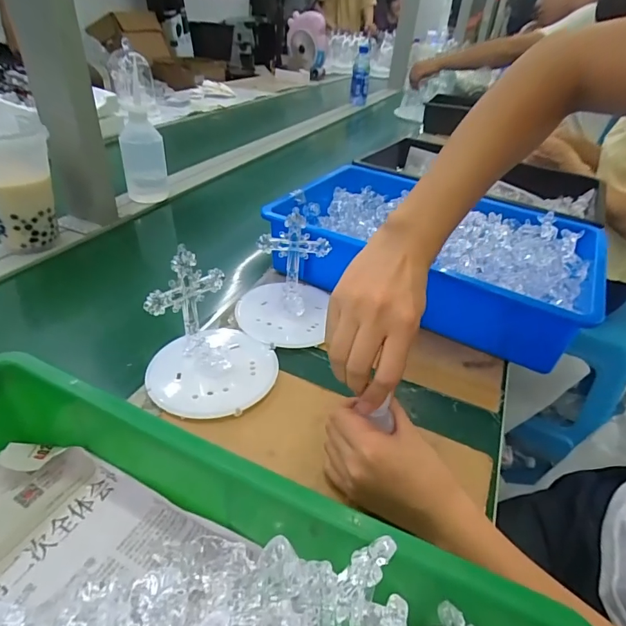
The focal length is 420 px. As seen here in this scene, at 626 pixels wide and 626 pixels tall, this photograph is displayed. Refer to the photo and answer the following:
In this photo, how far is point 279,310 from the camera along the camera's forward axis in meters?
0.507

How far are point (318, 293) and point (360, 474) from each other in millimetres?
288

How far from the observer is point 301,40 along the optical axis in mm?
2233

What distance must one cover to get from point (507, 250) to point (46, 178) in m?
0.633

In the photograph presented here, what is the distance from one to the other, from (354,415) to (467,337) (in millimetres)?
250

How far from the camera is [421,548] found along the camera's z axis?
0.740 ft

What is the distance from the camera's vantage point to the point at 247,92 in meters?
1.953

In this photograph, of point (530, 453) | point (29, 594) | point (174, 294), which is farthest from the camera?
point (530, 453)

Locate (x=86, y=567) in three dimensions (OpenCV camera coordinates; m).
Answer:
(-0.150, 0.169, 0.281)

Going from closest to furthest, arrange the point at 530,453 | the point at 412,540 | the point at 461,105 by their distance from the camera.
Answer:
the point at 412,540
the point at 530,453
the point at 461,105

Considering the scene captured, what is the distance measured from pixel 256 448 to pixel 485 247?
0.401 metres

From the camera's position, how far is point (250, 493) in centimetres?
25.6

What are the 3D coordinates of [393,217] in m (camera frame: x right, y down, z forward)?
(0.061, -0.072, 0.320)

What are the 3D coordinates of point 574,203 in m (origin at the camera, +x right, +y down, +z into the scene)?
(0.492, -0.205, 0.796)

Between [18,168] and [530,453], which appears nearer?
[18,168]

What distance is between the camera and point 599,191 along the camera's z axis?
2.489ft

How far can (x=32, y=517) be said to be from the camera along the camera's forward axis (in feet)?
0.998

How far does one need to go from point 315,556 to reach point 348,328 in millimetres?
140

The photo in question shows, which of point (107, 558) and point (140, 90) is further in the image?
point (140, 90)

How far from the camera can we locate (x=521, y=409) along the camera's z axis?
730mm

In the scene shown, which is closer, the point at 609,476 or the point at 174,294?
the point at 174,294

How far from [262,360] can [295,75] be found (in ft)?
7.051

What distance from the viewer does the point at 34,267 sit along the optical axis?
0.617 metres
